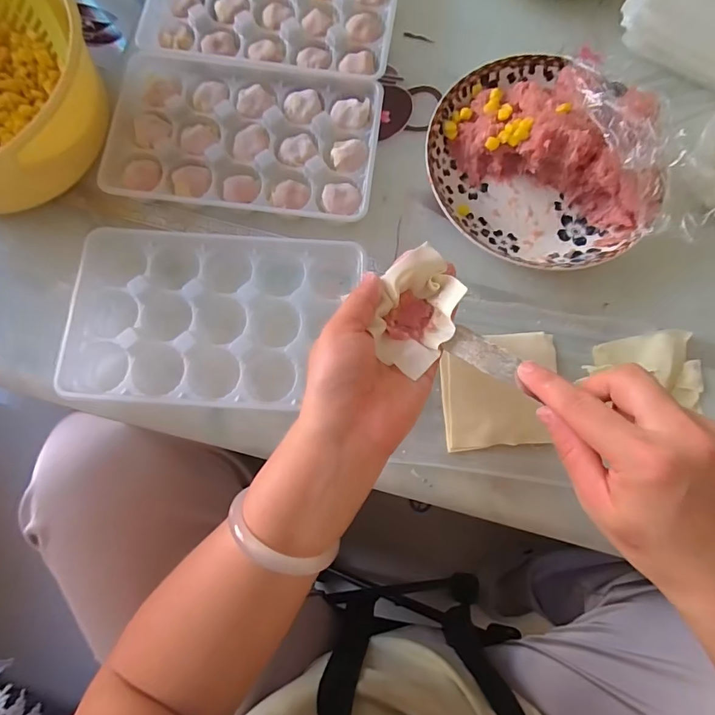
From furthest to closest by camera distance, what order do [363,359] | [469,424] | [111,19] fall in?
[111,19], [469,424], [363,359]

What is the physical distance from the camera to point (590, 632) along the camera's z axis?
1.348 ft

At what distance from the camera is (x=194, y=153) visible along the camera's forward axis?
1.231 ft

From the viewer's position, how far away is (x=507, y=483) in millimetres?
332

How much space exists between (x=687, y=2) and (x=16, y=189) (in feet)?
1.921

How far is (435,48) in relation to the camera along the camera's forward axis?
1.378 feet

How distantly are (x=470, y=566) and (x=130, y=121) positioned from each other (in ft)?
2.471

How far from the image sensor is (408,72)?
41.4 cm

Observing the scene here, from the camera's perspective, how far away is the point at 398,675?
0.359 m

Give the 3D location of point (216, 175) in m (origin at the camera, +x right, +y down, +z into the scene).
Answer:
(-0.121, -0.157, 0.365)

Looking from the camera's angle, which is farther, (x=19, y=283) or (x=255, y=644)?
(x=19, y=283)

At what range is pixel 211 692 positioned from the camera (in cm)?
24.5

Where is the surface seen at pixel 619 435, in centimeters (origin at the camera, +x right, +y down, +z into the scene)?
(12.8, 3.8, 20.7)

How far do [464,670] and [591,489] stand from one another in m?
0.268

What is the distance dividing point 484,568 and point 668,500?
0.580 meters

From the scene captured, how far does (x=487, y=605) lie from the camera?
684mm

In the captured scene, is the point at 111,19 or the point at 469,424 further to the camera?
the point at 111,19

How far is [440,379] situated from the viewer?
0.344m

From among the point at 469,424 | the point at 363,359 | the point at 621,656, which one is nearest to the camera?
the point at 363,359

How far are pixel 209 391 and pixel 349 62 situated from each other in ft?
1.042

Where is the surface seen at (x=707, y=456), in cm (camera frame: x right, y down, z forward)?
(16.1, 4.6, 19.6)

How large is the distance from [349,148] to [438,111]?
81mm
